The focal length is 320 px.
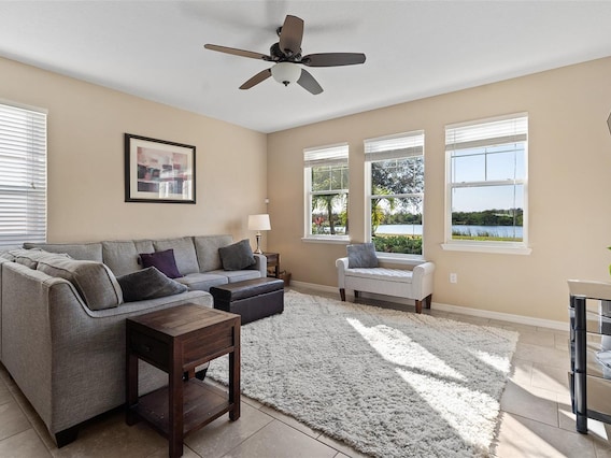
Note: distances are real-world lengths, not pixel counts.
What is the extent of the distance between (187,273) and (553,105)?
4588 millimetres

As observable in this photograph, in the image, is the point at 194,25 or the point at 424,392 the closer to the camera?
the point at 424,392

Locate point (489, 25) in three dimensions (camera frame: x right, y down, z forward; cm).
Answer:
(148, -163, 253)

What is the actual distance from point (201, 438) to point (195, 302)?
31.6 inches

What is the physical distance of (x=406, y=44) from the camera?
2819 millimetres

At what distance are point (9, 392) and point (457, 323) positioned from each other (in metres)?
3.92

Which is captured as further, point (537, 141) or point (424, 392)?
point (537, 141)

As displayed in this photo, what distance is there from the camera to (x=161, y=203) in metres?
4.37

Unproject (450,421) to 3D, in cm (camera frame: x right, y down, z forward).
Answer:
(82, 110, 180)

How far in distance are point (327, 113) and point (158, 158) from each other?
247 centimetres

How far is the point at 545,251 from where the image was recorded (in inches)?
133

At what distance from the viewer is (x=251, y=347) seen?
2.87 metres

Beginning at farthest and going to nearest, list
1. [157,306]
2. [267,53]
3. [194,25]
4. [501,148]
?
[501,148] → [267,53] → [194,25] → [157,306]

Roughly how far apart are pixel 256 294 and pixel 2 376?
2102 millimetres

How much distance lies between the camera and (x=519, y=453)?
1584mm

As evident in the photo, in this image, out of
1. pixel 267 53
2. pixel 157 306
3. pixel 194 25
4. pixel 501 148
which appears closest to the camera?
pixel 157 306

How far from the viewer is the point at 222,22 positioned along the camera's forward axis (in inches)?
99.0

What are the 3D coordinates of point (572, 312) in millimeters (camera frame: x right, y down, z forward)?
(1609, 502, 1899)

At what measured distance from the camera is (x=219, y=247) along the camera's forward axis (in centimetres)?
461

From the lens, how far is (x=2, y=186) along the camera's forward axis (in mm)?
3125

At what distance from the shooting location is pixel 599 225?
3089 millimetres

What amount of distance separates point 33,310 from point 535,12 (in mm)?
3875

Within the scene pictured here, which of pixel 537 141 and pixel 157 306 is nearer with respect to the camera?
pixel 157 306
